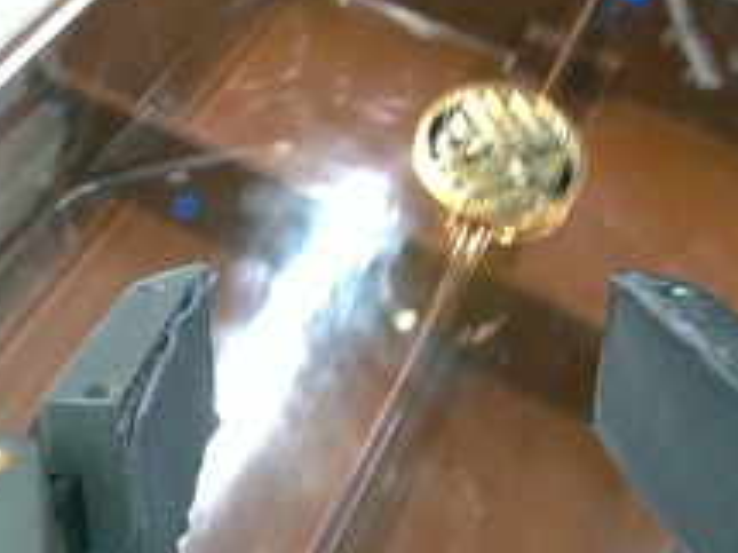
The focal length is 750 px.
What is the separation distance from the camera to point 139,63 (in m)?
0.236

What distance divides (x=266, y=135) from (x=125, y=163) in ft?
0.176

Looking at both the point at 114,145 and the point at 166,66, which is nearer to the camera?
the point at 114,145

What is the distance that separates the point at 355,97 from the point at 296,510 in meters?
0.143

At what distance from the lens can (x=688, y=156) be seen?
0.858ft

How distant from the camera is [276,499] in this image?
0.634ft

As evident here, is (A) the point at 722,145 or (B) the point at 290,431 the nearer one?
(B) the point at 290,431

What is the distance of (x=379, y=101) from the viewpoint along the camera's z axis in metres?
0.263

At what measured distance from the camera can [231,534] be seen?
7.40 inches

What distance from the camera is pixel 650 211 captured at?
250 mm

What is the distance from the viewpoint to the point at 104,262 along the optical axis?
22.1 cm

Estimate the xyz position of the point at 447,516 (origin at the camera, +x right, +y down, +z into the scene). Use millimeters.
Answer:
(20, 63, 196)

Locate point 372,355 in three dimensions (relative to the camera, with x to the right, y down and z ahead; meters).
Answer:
(0.001, 0.023, 0.215)

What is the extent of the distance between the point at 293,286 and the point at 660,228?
12.2 cm

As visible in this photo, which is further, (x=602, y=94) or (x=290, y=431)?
(x=602, y=94)

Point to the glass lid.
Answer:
[135,149]

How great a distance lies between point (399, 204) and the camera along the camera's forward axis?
24.1 centimetres

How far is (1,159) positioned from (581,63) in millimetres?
190
